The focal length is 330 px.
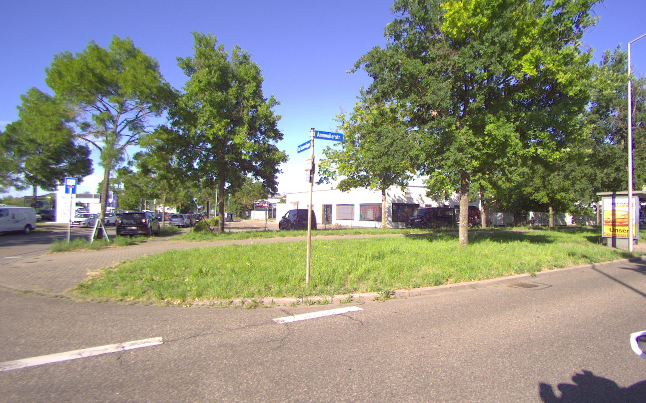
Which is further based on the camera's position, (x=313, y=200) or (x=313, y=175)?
(x=313, y=200)

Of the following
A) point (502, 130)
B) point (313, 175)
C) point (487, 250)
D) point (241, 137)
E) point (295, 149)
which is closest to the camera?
point (313, 175)

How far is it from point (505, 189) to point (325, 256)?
35664 mm

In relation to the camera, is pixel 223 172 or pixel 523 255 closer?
pixel 523 255

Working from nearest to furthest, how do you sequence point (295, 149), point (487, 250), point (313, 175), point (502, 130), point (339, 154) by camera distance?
point (313, 175) → point (295, 149) → point (502, 130) → point (487, 250) → point (339, 154)

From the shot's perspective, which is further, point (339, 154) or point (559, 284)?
point (339, 154)

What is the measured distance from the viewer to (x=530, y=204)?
41.7 metres

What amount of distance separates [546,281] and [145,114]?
14.5 metres

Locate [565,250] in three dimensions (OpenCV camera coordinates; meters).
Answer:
(8.14, 1.52, 11.26)

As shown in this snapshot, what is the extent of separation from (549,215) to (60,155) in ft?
175

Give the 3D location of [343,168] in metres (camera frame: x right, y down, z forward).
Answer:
(1.25, -2.33, 22.71)

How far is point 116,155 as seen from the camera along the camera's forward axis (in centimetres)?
1271

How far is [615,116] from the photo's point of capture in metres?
20.3

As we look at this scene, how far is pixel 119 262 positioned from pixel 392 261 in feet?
24.7

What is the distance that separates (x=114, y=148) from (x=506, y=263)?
13.8m

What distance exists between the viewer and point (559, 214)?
43.5 m

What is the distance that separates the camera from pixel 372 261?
27.8ft

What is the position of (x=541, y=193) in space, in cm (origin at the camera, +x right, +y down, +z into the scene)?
(2298, -101, 3517)

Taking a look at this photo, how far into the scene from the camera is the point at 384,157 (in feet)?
36.8

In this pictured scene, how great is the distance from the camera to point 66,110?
12.8m

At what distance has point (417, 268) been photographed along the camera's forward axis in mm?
7902

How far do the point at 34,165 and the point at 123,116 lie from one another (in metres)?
13.5

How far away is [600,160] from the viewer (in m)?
20.0
